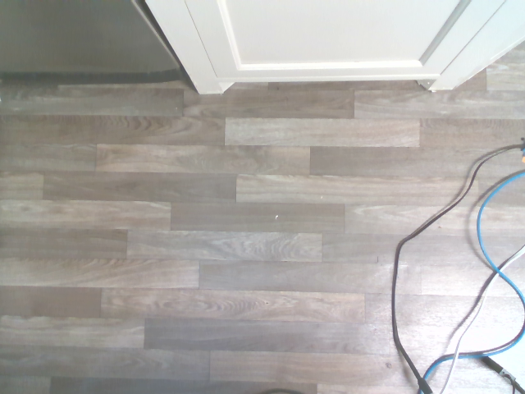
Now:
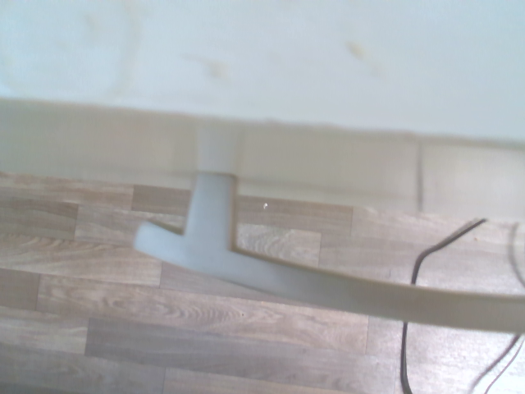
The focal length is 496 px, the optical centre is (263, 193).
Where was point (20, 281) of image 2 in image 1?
[85, 295]
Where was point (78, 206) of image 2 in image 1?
[127, 231]
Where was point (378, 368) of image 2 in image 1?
[376, 332]
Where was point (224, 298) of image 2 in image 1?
[251, 291]
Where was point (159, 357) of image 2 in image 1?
[204, 343]
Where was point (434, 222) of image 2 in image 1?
[407, 217]
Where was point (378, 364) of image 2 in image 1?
[375, 330]
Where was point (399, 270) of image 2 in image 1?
[384, 256]
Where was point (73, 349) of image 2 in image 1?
[134, 344]
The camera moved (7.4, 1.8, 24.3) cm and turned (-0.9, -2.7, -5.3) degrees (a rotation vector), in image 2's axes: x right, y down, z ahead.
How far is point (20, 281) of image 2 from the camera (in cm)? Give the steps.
Match in image 1: (85, 295)
Lens distortion: small
Corrected for the turn = (85, 295) rotated by (0.9, 2.7, 5.3) degrees = (103, 270)
Shift in x = 103 − 20 = 83 px
Pixels from centre = 103 − 263 = -160 px
Depth = (focal length × move right − pixels from centre × move ahead) ÷ shift = (496 × 7.4 − (-160) × 24.3) ÷ 83 = (3670.4 − (-3888)) ÷ 83 = 7558.4 ÷ 83 = 91.1 cm
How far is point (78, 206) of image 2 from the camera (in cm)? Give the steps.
Match in image 1: (127, 231)
Lens distortion: small
Corrected for the turn = (127, 231) rotated by (0.9, 2.7, 5.3) degrees = (149, 211)
Shift in x = 149 − 78 = 71 px
Pixels from centre = 149 − 263 = -114 px
Depth = (focal length × move right − pixels from centre × move ahead) ÷ shift = (496 × 7.4 − (-114) × 24.3) ÷ 71 = (3670.4 − (-2770.2)) ÷ 71 = 6440.6 ÷ 71 = 90.7 cm
